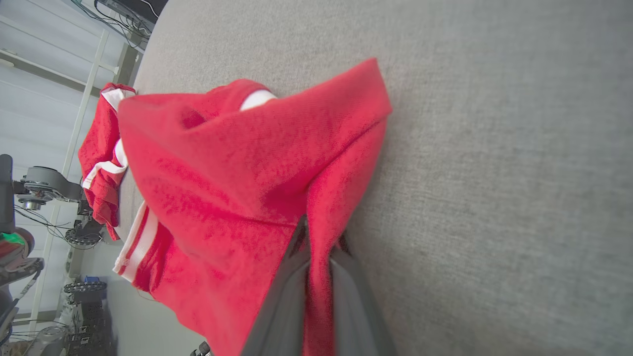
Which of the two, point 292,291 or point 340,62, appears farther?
point 340,62

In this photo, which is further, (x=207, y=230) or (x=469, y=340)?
(x=207, y=230)

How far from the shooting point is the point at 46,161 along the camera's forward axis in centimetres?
181.1

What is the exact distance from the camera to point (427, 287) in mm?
82

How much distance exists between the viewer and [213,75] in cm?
21.2

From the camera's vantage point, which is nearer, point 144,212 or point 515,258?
point 515,258

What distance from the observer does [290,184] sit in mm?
89

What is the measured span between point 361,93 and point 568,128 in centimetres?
6.0

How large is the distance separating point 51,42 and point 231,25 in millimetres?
2535

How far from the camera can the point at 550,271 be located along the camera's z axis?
2.49 inches

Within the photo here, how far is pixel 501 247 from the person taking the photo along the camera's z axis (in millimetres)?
71

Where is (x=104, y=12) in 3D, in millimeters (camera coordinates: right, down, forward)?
(-1123, -890, 1239)

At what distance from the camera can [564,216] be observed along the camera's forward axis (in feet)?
0.205

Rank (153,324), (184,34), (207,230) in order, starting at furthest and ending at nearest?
1. (153,324)
2. (184,34)
3. (207,230)

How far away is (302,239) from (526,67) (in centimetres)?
9.1

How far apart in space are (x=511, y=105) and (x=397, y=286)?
7.1 cm

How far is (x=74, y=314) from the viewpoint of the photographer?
1237mm

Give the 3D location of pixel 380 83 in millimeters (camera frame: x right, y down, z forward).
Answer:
(24, -34, 88)

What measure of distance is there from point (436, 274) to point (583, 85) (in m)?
0.070

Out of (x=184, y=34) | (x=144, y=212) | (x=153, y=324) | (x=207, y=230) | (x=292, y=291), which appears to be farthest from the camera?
(x=153, y=324)

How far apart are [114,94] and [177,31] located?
129 mm

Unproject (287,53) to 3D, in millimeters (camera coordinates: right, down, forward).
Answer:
(-17, -78, 151)

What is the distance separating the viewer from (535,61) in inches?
2.86
